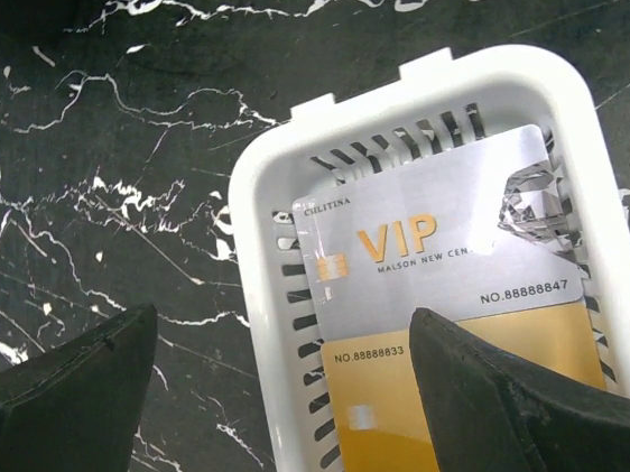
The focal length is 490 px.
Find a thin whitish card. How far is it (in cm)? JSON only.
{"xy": [437, 237], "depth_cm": 15.8}
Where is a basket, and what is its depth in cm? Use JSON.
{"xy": [456, 100], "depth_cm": 13.5}
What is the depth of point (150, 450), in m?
0.233
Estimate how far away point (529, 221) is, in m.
0.145
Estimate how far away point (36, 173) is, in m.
0.264
